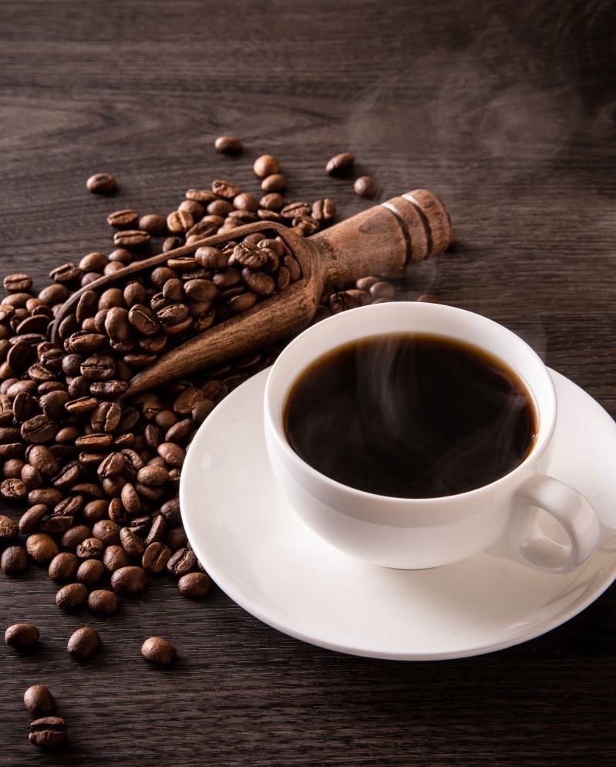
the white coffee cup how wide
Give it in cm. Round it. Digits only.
11
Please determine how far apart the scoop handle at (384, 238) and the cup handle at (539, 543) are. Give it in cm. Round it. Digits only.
19
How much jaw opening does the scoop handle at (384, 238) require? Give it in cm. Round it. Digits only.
3
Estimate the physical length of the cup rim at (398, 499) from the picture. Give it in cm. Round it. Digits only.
9
